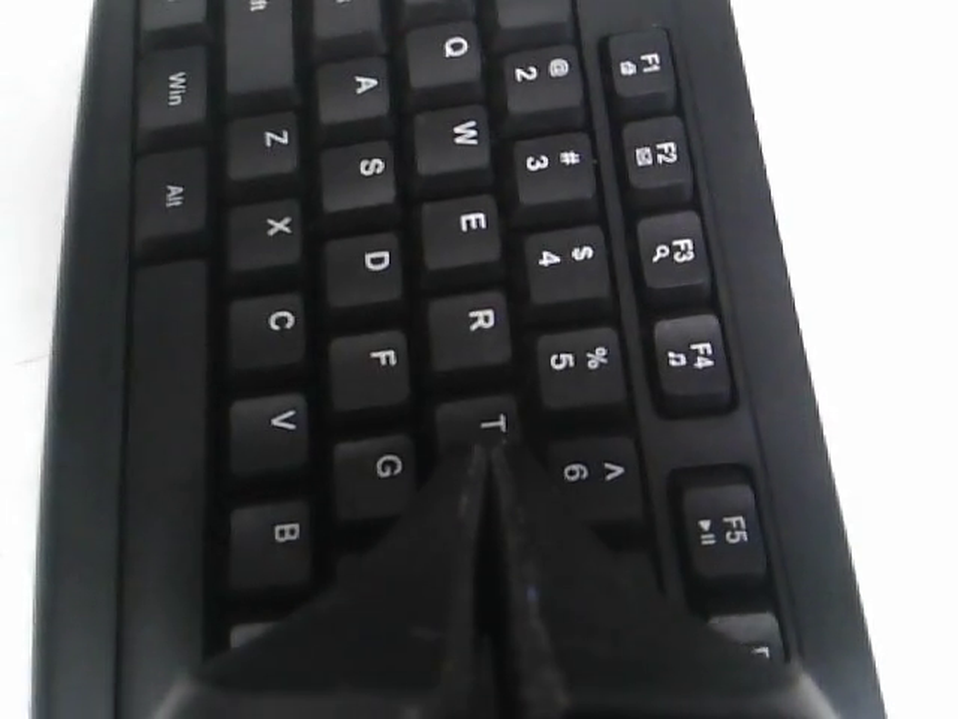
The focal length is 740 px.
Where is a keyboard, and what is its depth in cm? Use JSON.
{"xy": [380, 235], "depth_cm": 13.9}
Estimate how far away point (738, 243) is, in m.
0.13
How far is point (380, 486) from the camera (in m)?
0.13
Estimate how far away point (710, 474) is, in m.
0.12
